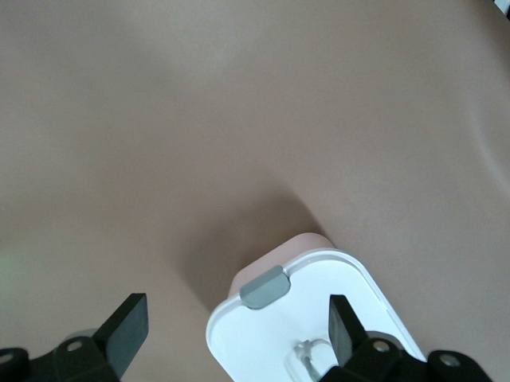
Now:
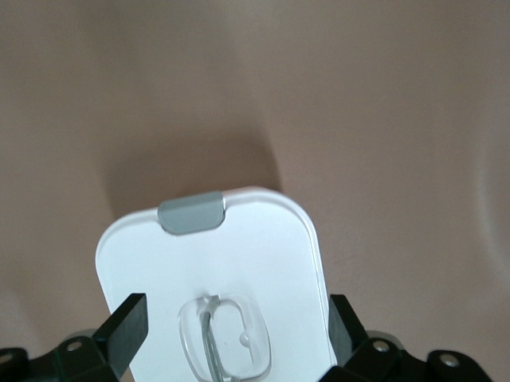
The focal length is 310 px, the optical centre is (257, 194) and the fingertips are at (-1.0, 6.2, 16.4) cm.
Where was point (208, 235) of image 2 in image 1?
[284, 300]
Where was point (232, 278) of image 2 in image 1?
[314, 322]
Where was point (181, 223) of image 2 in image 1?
[261, 299]
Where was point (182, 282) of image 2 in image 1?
[278, 340]
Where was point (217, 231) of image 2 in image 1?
[289, 294]
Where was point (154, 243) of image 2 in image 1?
[247, 321]
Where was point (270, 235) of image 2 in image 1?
[330, 282]
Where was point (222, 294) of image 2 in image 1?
[311, 338]
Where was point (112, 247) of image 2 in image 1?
[218, 335]
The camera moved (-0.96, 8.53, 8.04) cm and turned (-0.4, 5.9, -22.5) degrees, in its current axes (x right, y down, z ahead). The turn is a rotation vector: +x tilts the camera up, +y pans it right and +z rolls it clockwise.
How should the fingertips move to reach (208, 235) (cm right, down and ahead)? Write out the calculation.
In image 1: (284, 300)
Lens distortion: small
With the camera's turn undone = (284, 300) rotated by (0.4, -5.9, 22.5) degrees = (211, 294)
Disparity in y = 294 - 235 = 59 px
Pixels from centre = 294 - 194 = 100 px
Depth = (focal length × move down - pixels from centre × move ahead) / disparity = (310 × 8.53 - 100 × 8.04) / 59 = (2644.3 - 804) / 59 = 1840.3 / 59 = 31.2 cm
Right of the camera = (x - centre x) × depth / focal length = (208 - 257) × 31.2 / 310 = -4.9 cm
Down from the camera = (y - centre y) × depth / focal length = (235 - 194) × 31.2 / 310 = 4.1 cm
From the fingertips = (right, down, depth) - fingertips = (-4.9, 4.1, 31.2) - (-1.0, 6.2, 16.4) = (-3.9, -2.1, 14.8) cm
Between the fingers? no
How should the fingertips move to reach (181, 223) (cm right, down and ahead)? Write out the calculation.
In image 1: (261, 299)
Lens distortion: small
With the camera's turn undone = (261, 299) rotated by (0.4, -5.9, 22.5) degrees = (189, 285)
Disparity in y = 285 - 223 = 62 px
Pixels from centre = 285 - 194 = 91 px
Depth = (focal length × move down - pixels from centre × move ahead) / disparity = (310 × 8.53 - 91 × 8.04) / 62 = (2644.3 - 731.64) / 62 = 1912.66 / 62 = 30.8 cm
Right of the camera = (x - centre x) × depth / focal length = (181 - 257) × 30.8 / 310 = -7.6 cm
Down from the camera = (y - centre y) × depth / focal length = (223 - 194) × 30.8 / 310 = 2.9 cm
From the fingertips = (right, down, depth) - fingertips = (-7.6, 2.9, 30.8) - (-1.0, 6.2, 16.4) = (-6.6, -3.3, 14.4) cm
Between the fingers? no
